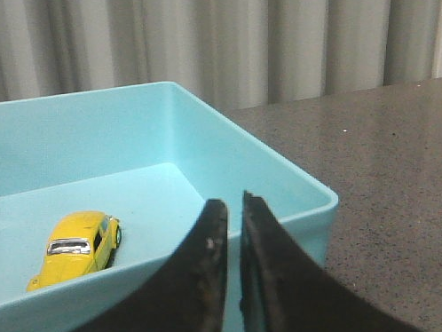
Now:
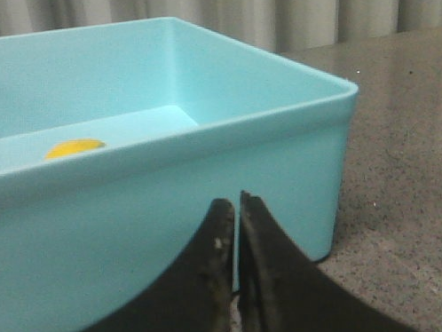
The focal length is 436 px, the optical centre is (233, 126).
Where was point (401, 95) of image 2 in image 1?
[384, 160]
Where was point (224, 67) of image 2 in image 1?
[219, 144]
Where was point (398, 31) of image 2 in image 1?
[383, 83]
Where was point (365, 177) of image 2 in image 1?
[346, 253]
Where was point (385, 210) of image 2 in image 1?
[363, 292]
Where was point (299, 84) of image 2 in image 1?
[288, 180]
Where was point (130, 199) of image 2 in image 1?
hidden
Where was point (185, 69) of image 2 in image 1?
[182, 133]
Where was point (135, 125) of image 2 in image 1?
[132, 185]
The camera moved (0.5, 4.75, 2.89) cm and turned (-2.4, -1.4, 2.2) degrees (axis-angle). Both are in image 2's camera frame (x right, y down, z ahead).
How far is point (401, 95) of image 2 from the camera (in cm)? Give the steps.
Same point in image 1: (384, 160)
Lens distortion: small
With the camera's turn undone = (384, 160) rotated by (2.4, 1.4, -2.2) degrees = (397, 136)
Shift in y = 136 - 95 = 41 px
Pixels from centre = 136 - 126 = 10 px
Depth = (focal length * move down - pixels from centre * move ahead) / shift = (436 * 4.75 - 10 * 2.89) / 41 = (2071 - 28.9) / 41 = 2042.1 / 41 = 49.8 cm
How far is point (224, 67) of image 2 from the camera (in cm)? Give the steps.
Same point in image 1: (219, 144)
Lens distortion: small
With the camera's turn undone = (219, 144) rotated by (2.4, 1.4, -2.2) degrees = (230, 126)
Shift in y = 126 - 67 = 59 px
Pixels from centre = 126 - 126 = 0 px
Depth = (focal length * move down - pixels from centre * move ahead) / shift = (436 * 4.75 - 0 * 2.89) / 59 = (2071 - 0) / 59 = 2071 / 59 = 35.1 cm
